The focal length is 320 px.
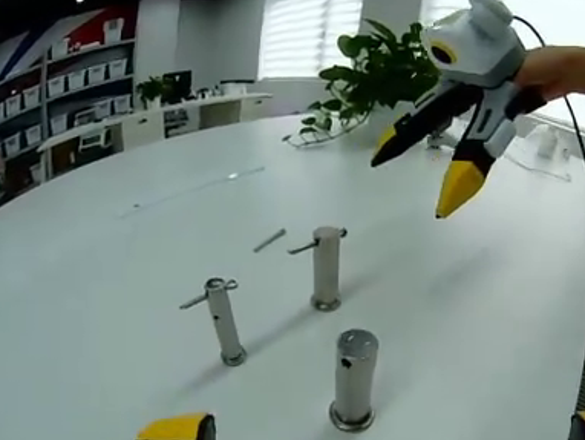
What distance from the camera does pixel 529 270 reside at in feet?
0.945

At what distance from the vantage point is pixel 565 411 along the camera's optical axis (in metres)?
0.129

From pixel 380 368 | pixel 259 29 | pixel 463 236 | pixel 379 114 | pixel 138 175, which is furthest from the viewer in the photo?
pixel 259 29

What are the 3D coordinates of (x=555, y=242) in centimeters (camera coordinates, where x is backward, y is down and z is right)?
(-35.1, 1.9, 36.9)

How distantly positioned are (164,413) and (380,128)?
80.1cm

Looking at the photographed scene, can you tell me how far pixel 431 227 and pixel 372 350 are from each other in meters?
0.290

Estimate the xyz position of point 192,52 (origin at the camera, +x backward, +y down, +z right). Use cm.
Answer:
(-486.7, -284.6, -188.7)

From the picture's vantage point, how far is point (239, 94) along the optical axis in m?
3.545

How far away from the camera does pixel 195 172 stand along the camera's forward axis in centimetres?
63.2

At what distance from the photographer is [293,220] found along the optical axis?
16.04 inches

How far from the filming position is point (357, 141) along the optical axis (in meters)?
0.867

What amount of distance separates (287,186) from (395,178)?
0.658ft

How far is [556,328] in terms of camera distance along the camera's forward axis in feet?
0.666

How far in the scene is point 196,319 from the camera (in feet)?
0.819

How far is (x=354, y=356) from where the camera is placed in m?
0.131

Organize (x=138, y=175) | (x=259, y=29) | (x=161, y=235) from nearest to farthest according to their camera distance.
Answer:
1. (x=161, y=235)
2. (x=138, y=175)
3. (x=259, y=29)

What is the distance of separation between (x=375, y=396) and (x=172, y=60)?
18.796 ft

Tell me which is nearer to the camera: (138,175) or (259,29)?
(138,175)

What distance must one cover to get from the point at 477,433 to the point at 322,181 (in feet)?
1.476

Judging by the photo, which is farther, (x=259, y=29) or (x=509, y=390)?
(x=259, y=29)

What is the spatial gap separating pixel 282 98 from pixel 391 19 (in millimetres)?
1704

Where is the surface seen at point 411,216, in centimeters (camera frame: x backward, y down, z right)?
(-41.2, -0.6, 15.7)

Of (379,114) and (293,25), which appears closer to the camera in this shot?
(379,114)
